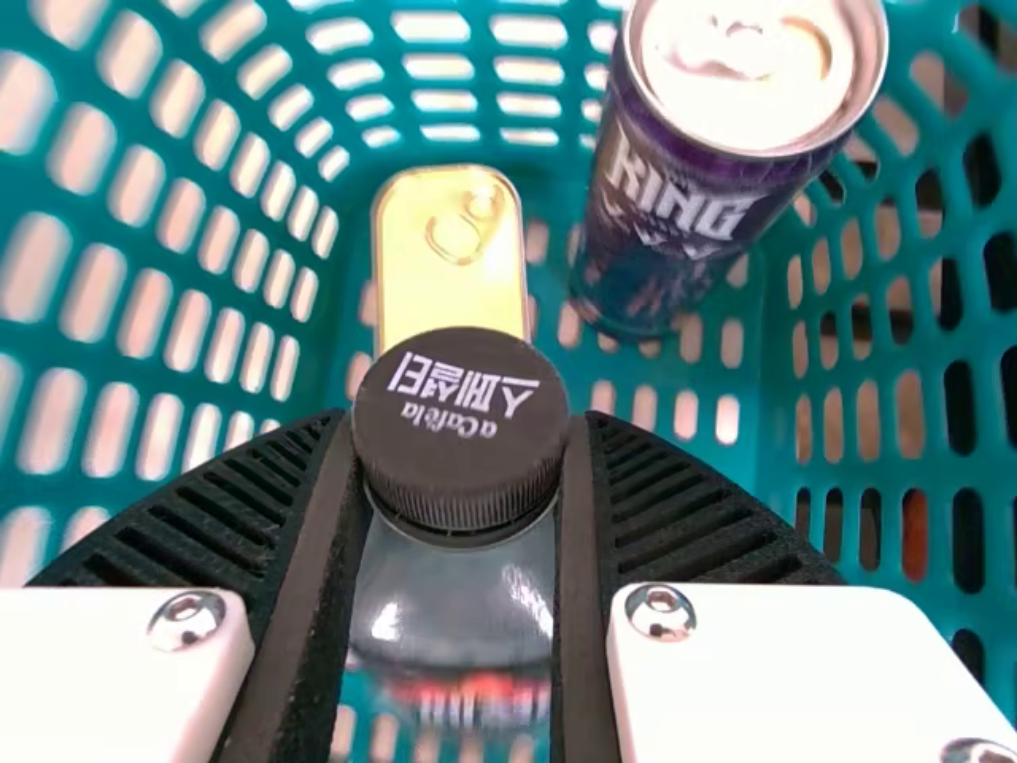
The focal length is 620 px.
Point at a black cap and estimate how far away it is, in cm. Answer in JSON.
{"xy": [461, 409], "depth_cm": 11.2}
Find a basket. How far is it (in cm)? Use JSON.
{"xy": [199, 150], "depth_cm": 18.8}
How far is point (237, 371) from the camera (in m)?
0.218
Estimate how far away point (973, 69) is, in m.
0.163
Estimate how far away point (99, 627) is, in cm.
6.5
